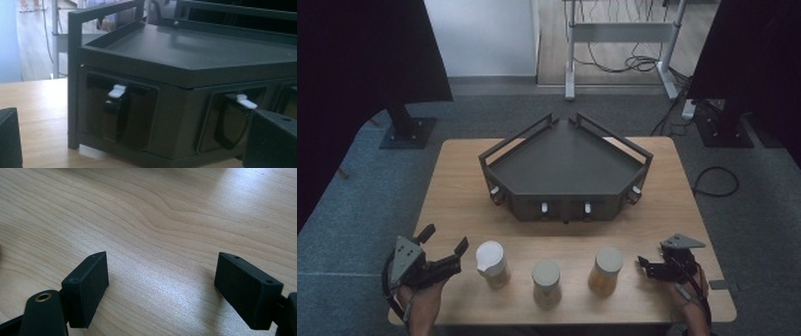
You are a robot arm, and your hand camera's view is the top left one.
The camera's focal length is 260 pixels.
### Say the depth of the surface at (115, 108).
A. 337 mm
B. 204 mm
B.

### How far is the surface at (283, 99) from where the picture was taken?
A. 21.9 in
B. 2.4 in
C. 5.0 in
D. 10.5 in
D.

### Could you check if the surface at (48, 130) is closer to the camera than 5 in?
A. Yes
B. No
B.

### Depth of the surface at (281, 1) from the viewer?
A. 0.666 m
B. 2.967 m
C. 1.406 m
C.

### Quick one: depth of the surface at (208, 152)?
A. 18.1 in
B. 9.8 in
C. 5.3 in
B.

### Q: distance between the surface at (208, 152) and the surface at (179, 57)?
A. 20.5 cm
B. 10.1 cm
B.

